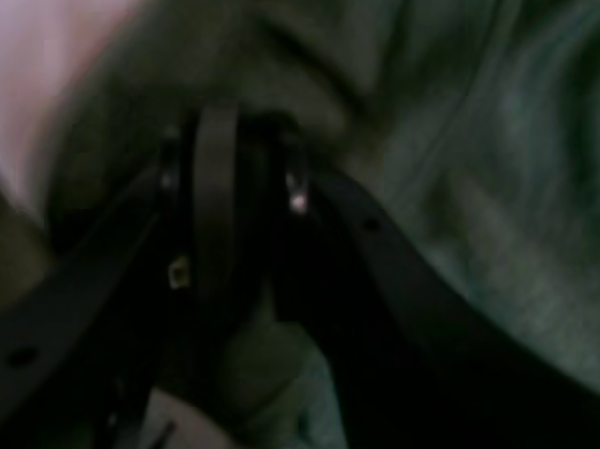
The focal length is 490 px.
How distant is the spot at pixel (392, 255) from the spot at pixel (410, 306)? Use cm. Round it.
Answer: They're about 1 centimetre apart.
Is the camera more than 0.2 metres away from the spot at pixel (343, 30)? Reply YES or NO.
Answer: NO
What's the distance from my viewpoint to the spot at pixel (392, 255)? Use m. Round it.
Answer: Approximately 0.08 metres.
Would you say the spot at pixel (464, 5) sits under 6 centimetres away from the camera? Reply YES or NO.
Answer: NO
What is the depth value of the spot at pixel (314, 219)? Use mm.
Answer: Depth: 89 millimetres.
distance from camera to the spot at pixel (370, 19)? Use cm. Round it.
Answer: About 13 centimetres.
